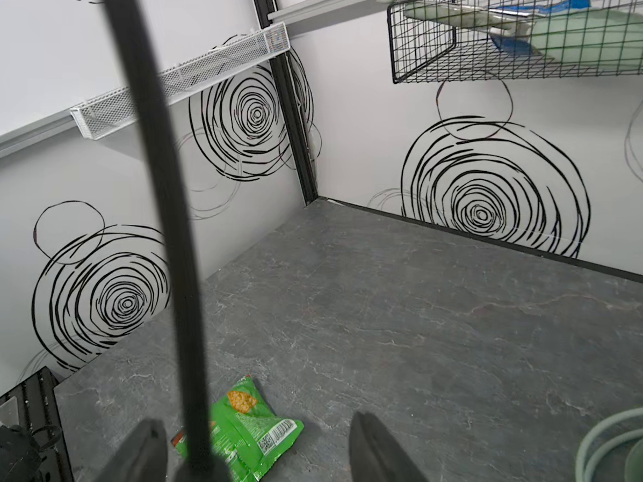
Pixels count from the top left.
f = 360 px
(1) Please tell me the depth of pixel 443,207 as seen from the camera.
Solution: Roughly 777 mm.
(2) Any idea how far pixel 352,42 is from pixel 153,459?
Solution: Roughly 782 mm.
(3) What's the depth to pixel 66,178?
Solution: Roughly 587 mm.
(4) Which is more close to camera, pixel 153,459 or pixel 498,133?
Solution: Pixel 153,459.
(5) Estimate the distance from the camera to pixel 156,177.
Solution: Roughly 57 mm.
(6) Distance of pixel 352,42 from the lens?
Solution: Roughly 730 mm.
